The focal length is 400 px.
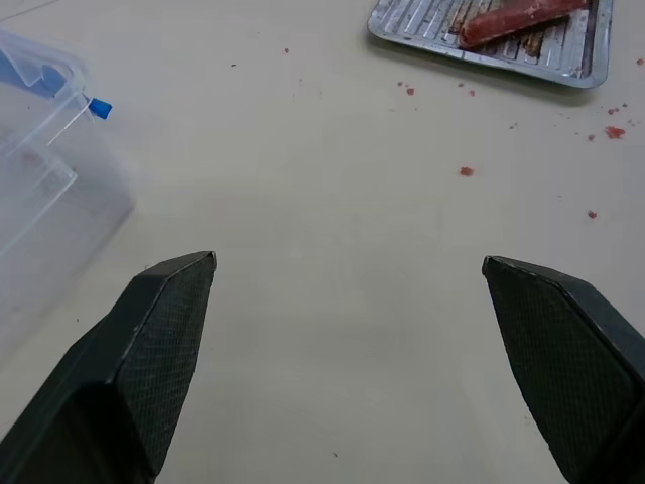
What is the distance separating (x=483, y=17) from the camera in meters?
0.24

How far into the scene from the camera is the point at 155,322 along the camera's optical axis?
0.217 feet

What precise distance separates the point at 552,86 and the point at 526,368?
21.6cm

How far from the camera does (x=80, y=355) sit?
0.194ft

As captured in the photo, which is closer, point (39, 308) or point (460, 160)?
point (39, 308)

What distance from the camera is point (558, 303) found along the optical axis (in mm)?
73

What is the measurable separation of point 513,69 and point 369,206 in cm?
12.8

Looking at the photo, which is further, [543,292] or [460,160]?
[460,160]

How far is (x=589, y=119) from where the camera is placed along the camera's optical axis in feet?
0.71

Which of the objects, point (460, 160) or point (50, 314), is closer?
point (50, 314)

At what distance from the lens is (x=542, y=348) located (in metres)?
0.07

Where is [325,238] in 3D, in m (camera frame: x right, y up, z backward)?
(0.001, 0.002, -0.174)

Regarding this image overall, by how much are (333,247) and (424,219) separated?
0.04 metres

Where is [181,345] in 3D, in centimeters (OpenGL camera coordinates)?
(-2.8, -2.0, -7.8)

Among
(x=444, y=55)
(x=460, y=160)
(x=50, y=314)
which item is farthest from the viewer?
(x=444, y=55)

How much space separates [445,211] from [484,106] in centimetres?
8.3

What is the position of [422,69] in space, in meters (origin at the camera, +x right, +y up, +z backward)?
(0.062, 0.107, -0.241)

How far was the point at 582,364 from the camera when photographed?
6.6 centimetres

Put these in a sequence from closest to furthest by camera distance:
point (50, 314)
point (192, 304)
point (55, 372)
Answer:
point (55, 372)
point (192, 304)
point (50, 314)

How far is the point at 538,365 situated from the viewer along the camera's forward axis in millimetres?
76

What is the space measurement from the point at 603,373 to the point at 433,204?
0.13 m

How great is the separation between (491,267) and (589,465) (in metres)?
0.05

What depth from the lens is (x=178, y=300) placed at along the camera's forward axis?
77 mm
